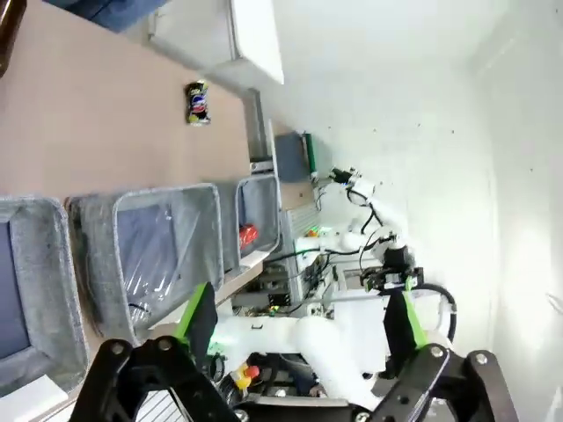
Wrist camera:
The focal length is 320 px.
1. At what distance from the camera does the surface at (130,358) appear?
3.6 inches
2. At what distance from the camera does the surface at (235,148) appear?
34.3 inches
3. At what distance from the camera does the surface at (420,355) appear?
3.7 inches
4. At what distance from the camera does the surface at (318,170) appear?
63.0 inches
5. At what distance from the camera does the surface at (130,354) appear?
3.6 inches
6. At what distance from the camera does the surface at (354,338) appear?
61.1 inches
